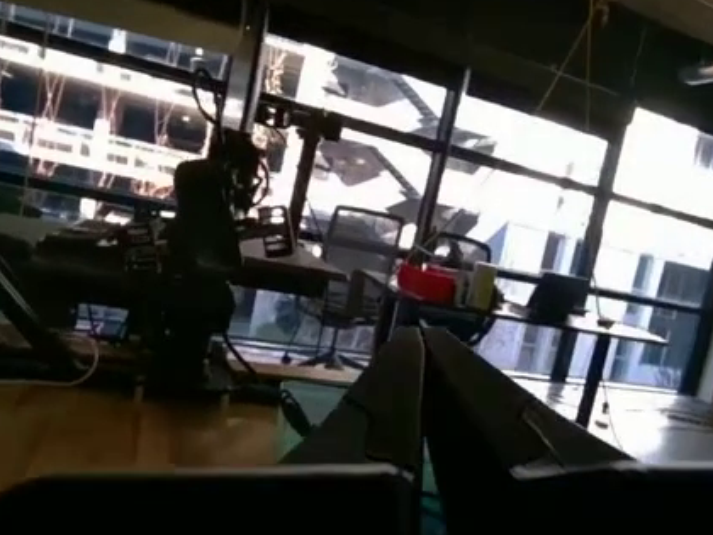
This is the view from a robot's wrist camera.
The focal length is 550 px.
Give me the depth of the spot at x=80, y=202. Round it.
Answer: 3.3m.
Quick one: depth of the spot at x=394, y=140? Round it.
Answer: 3.7m.
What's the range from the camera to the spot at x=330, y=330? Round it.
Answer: 3.5m.
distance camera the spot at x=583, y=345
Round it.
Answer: 4.4m.
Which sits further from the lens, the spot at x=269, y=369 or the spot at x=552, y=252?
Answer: The spot at x=552, y=252.
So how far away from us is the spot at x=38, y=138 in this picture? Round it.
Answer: 3.2m.
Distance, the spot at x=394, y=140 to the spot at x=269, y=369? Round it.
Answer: 3.1m.
